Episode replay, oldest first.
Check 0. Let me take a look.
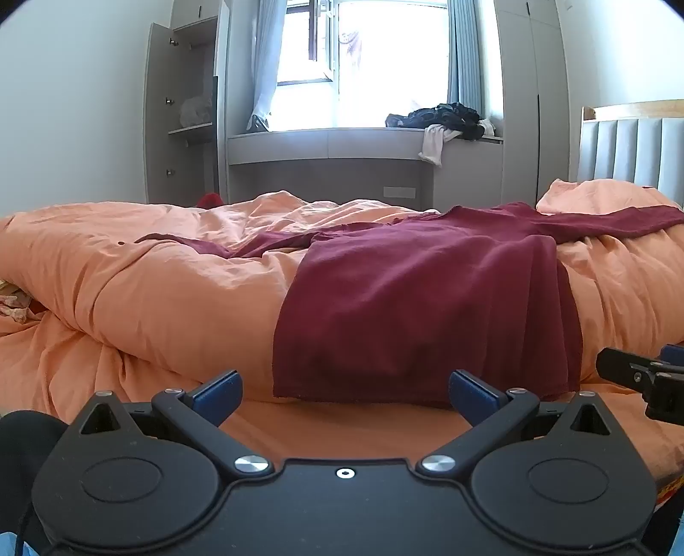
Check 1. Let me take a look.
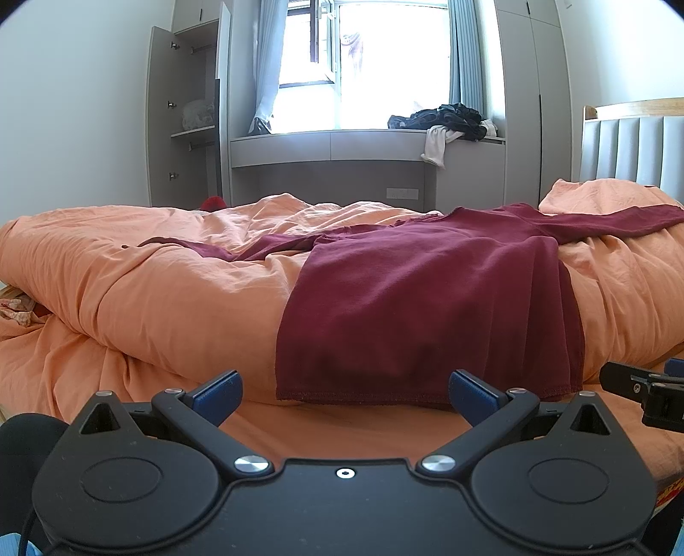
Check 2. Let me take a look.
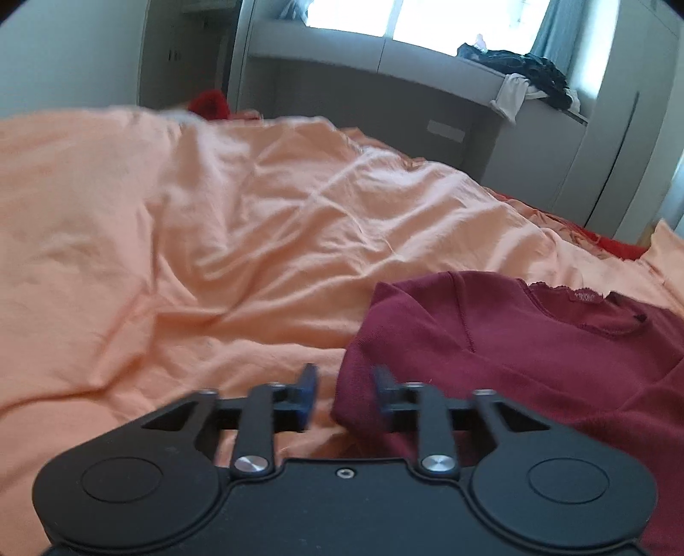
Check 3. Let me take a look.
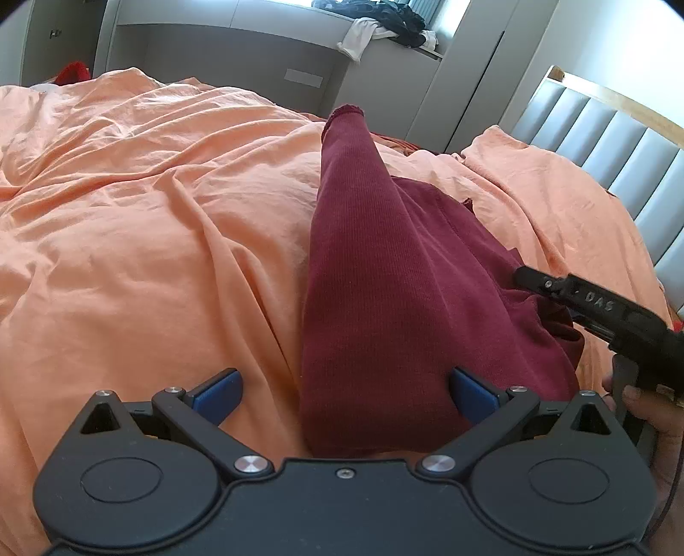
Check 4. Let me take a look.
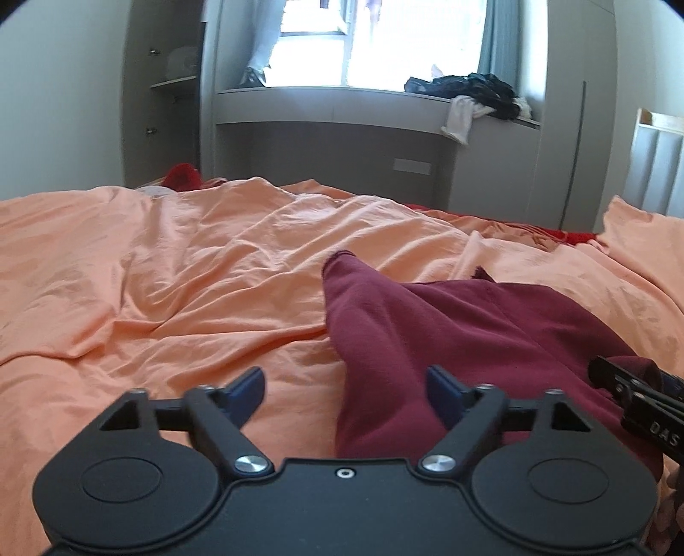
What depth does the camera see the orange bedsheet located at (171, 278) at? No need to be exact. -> 0.4 meters
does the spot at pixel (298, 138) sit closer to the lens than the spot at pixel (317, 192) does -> No
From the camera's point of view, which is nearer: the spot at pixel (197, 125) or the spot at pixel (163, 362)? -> The spot at pixel (163, 362)
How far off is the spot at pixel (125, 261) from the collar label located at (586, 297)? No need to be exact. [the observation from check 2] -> 0.5 meters
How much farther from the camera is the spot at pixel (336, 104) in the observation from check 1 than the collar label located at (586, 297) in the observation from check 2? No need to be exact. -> 2.0 meters
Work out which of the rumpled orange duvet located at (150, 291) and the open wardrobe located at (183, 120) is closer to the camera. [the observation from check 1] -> The rumpled orange duvet
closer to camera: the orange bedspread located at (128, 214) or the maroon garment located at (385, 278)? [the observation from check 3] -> The maroon garment
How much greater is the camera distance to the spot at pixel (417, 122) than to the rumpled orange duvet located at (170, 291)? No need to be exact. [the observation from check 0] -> 1.5 meters
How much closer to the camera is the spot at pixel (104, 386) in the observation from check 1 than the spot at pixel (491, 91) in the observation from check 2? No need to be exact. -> 0.9 meters
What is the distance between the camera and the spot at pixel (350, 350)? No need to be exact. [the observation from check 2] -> 0.2 meters
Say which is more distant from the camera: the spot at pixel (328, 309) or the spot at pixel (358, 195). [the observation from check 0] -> The spot at pixel (358, 195)
